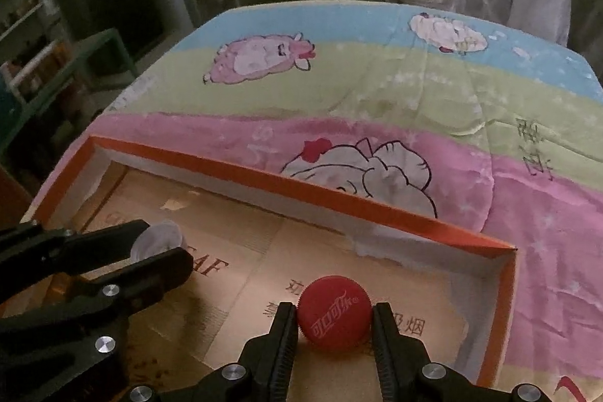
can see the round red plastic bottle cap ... yes
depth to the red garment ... not found
